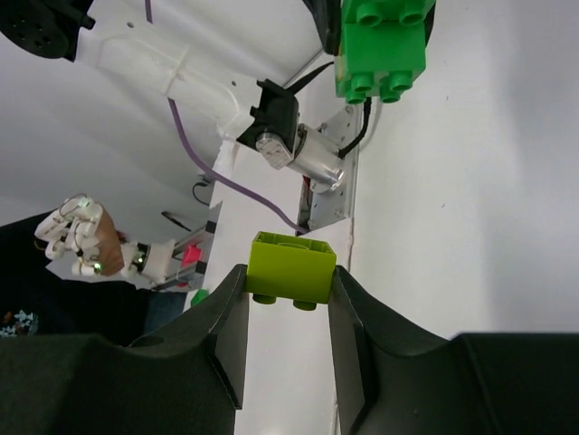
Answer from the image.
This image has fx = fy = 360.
closest to cam between the small yellow-green lego @ x=291, y=267 and the spot at pixel x=222, y=23? The small yellow-green lego @ x=291, y=267
the spot at pixel x=252, y=364 vs the spot at pixel x=123, y=286, which is further away The spot at pixel x=123, y=286
Does the spot at pixel x=416, y=83 lie farther from the camera than the spot at pixel x=289, y=54? Reply YES or NO. NO
distance camera the spot at pixel x=45, y=270 Approximately 39.5 inches
How far is the spot at pixel x=45, y=270 to the small yellow-green lego @ x=291, y=267? Approximately 44.6 inches
How far is the spot at pixel x=6, y=215 from me, looking through this camera? Approximately 73.1 inches
